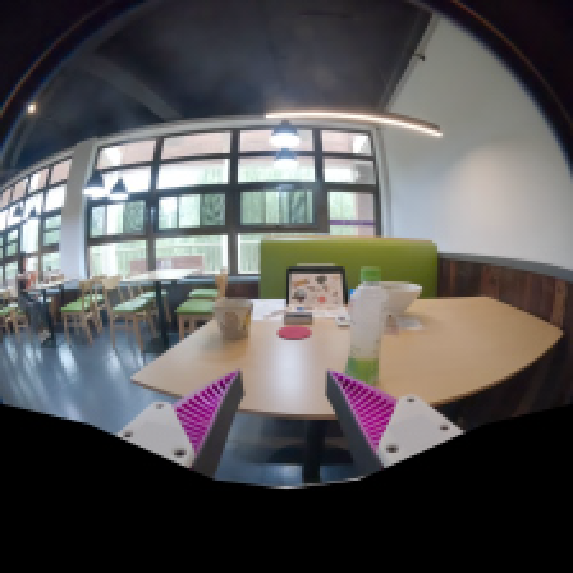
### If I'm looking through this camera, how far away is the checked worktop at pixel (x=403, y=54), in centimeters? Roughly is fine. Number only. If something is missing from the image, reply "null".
null

### Point to the brownish cup, then give the depth in centimeters. If something is missing from the image, reply "null".
(x=236, y=318), 52 cm

### Looking at this photo, what's the depth of the chair at pixel (x=198, y=305), in centimeters? Roughly is fine. Number only. If something is missing from the image, reply "null".
199

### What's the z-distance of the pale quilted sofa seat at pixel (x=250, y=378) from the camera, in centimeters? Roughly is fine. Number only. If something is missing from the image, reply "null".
null

### Does the photo show a green bench seat?
yes

### What distance separates the surface at (x=239, y=454) from the surface at (x=267, y=211), in centimeters? Roughly is fine. Number only.
308

